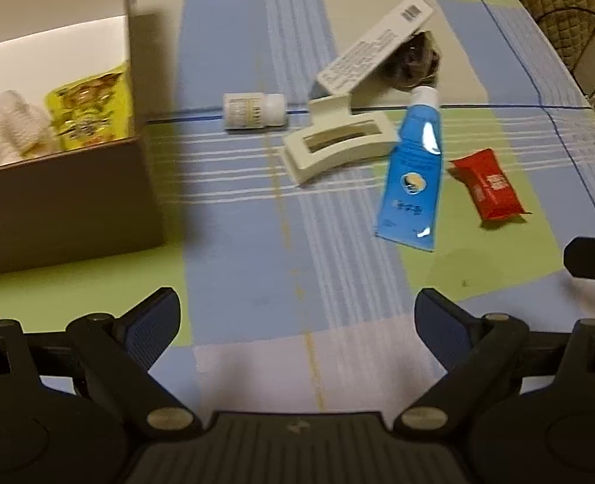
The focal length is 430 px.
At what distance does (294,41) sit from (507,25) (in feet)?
0.950

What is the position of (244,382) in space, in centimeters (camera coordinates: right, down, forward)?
(-3.2, 8.5, 25.2)

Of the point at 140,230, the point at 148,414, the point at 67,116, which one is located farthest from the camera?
the point at 67,116

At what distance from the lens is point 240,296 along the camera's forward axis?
0.274 meters

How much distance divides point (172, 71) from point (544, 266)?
35.2cm

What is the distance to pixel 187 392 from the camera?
0.244 metres

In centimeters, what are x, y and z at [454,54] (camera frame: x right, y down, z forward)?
(16.7, -19.3, 40.4)

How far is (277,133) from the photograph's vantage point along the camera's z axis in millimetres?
332

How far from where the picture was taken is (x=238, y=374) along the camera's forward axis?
0.254 metres

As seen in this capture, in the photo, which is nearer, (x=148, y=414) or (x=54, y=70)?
(x=148, y=414)

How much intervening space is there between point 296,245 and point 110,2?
0.935ft

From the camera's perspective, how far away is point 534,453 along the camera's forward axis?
51 mm

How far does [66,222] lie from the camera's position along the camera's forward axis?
214mm

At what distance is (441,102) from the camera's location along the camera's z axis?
37.1 cm

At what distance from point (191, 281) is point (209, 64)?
0.194m

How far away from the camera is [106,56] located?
33.3 centimetres

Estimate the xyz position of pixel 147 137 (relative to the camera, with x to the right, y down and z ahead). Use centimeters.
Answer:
(-11.6, -7.8, 31.2)

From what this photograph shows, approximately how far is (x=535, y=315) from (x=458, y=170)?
13.2cm

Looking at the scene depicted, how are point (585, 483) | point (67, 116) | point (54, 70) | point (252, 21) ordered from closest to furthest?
point (585, 483), point (67, 116), point (54, 70), point (252, 21)

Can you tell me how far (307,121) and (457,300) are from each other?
0.182 meters

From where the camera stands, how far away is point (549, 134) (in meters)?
0.381

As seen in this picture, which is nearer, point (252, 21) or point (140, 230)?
point (140, 230)

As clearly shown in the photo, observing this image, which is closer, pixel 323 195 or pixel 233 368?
pixel 233 368
